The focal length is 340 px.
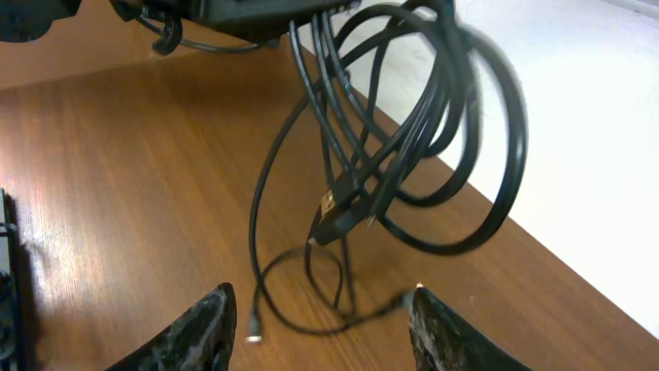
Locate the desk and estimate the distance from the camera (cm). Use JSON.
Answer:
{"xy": [123, 186], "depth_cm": 59.6}

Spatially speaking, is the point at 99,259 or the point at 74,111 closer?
the point at 99,259

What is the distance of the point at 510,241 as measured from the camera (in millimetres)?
596

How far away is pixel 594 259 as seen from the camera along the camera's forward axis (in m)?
0.531

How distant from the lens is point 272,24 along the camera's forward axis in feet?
0.596

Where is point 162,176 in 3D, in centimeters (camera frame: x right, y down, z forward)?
(-30.7, -1.4, 62.0)

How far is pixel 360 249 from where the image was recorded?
55.6cm

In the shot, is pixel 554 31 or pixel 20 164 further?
pixel 20 164

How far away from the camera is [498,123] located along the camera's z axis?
0.587 meters

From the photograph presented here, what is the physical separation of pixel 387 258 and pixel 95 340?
423mm

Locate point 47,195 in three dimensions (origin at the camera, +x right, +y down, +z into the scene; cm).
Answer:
(-47.8, 1.9, 56.7)

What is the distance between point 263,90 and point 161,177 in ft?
1.157

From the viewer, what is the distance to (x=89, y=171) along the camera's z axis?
61.1cm

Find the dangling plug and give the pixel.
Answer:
(335, 215)

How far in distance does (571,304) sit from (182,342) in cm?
64.1

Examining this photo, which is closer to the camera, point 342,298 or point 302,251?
point 342,298

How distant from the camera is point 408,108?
759 mm

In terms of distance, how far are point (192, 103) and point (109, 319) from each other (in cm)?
50.1

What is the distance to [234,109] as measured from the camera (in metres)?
0.780
